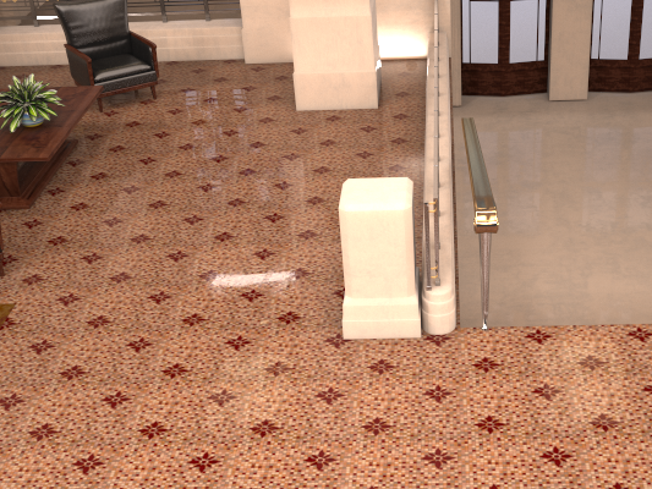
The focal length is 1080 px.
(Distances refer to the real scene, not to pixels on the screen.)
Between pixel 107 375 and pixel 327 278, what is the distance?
1.54m

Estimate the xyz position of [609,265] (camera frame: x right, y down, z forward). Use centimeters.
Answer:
(339, 25, 1273)

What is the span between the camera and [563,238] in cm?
1343

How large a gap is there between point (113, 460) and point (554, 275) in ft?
27.1

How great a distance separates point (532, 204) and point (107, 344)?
29.9 ft

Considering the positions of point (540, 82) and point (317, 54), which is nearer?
point (317, 54)

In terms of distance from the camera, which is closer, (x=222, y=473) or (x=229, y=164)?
(x=222, y=473)

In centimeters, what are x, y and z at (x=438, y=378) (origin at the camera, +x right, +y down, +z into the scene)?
(60, 71, 568)

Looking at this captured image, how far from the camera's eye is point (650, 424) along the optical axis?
517 centimetres

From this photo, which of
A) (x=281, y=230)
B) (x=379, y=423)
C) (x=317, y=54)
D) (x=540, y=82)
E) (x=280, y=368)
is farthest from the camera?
(x=540, y=82)

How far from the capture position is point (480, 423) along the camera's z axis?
5292mm

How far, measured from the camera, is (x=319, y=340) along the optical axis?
20.1 ft

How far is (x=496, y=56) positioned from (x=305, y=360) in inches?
500

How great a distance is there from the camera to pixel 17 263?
23.8ft

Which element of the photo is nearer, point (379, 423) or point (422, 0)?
point (379, 423)

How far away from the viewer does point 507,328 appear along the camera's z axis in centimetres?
607

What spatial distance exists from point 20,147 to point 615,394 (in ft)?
15.1

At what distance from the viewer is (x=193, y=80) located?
10368 millimetres

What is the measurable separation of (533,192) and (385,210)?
934 centimetres

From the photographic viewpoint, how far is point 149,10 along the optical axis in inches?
714

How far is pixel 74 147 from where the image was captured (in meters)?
9.02

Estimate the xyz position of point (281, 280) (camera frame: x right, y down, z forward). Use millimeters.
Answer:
(-272, 229, 6776)

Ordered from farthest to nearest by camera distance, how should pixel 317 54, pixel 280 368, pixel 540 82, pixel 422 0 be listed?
pixel 540 82 > pixel 422 0 > pixel 317 54 > pixel 280 368
